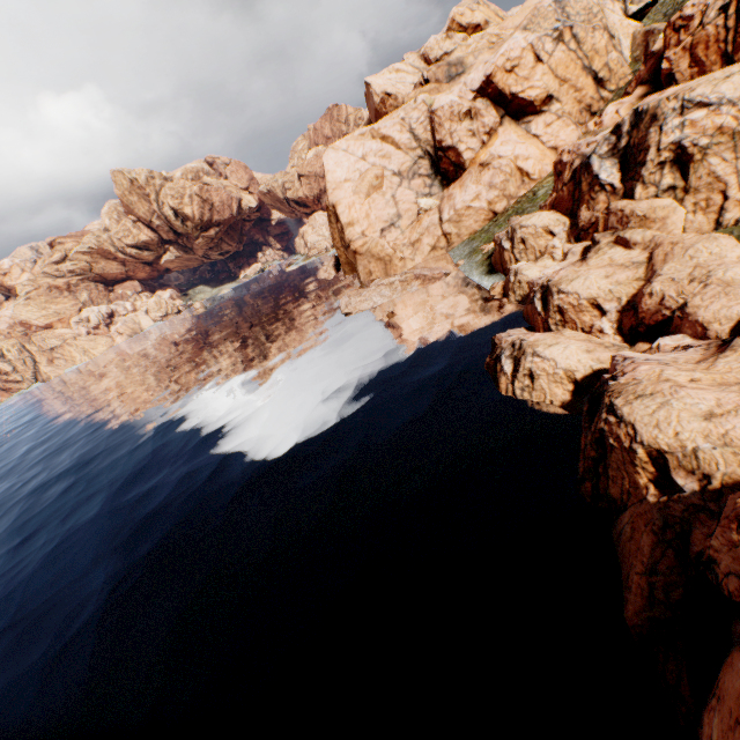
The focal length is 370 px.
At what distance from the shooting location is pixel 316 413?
25656mm

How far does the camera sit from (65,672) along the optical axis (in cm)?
1498

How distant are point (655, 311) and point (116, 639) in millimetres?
26609

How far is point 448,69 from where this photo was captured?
58.3 m

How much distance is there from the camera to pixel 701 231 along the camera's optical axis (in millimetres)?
20406

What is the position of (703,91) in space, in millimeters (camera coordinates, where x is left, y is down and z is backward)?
(-17778, -14820, -19719)

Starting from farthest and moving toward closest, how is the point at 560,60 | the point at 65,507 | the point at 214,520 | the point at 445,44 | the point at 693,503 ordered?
the point at 445,44 > the point at 560,60 > the point at 65,507 > the point at 214,520 > the point at 693,503

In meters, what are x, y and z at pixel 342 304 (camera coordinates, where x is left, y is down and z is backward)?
(3.19, -7.66, -43.41)

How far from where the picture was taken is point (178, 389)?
45.2 m

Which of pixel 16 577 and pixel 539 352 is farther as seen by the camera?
pixel 16 577

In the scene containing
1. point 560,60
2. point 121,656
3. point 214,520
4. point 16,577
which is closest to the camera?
point 121,656

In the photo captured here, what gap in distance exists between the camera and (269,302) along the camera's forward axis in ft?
244

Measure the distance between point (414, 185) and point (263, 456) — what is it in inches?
2028

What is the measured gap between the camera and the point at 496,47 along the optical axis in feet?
181

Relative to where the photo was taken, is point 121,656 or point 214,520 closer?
point 121,656

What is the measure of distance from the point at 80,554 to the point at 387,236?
51983 millimetres

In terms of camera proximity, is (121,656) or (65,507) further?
(65,507)

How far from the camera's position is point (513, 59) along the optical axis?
1902 inches

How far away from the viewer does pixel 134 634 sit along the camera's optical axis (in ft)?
50.1

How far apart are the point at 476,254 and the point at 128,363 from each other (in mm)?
73868

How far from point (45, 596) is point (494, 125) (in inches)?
2558

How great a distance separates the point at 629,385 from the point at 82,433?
55302 millimetres

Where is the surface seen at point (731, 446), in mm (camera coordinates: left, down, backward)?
(-8156, 1736, -8352)
